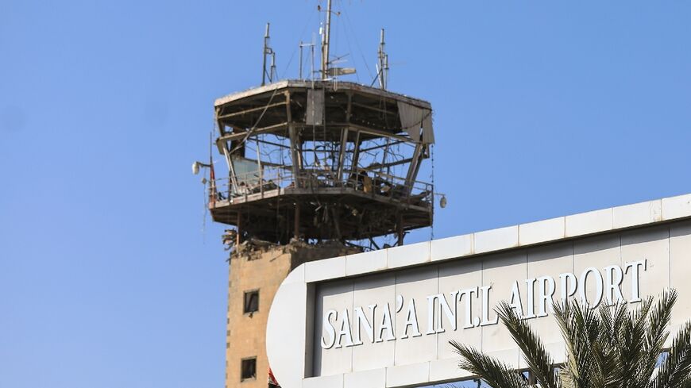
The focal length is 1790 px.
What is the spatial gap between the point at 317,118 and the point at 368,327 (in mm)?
28261

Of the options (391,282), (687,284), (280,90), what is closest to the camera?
(687,284)

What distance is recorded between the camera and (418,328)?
50.8 meters

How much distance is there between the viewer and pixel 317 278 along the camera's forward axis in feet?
176

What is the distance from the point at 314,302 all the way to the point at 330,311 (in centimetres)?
78

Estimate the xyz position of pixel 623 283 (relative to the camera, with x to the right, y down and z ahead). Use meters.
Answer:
(7.11, 2.29, 45.66)

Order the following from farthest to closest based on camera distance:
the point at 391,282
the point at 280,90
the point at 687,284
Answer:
the point at 280,90, the point at 391,282, the point at 687,284

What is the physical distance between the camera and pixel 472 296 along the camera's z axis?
163 ft

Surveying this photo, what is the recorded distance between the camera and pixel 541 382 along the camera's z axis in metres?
37.9

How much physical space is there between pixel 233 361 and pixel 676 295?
40429 mm

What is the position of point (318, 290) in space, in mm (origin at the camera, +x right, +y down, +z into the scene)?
(-828, 2929, 54062)

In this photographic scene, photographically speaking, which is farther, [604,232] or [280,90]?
[280,90]

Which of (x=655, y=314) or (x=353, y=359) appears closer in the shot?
(x=655, y=314)

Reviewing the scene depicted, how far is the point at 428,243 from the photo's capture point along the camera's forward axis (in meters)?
50.6

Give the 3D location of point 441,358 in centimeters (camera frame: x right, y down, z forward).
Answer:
(267, 458, 4988)

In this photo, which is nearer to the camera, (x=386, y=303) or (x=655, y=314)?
(x=655, y=314)

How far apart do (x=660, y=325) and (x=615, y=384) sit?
1681 millimetres

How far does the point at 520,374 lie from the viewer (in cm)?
3966

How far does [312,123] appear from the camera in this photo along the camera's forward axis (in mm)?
79312

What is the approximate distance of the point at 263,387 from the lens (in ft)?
254

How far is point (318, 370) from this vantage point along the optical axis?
53406 millimetres

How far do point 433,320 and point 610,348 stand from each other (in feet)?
46.5

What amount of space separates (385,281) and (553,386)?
49.1 feet
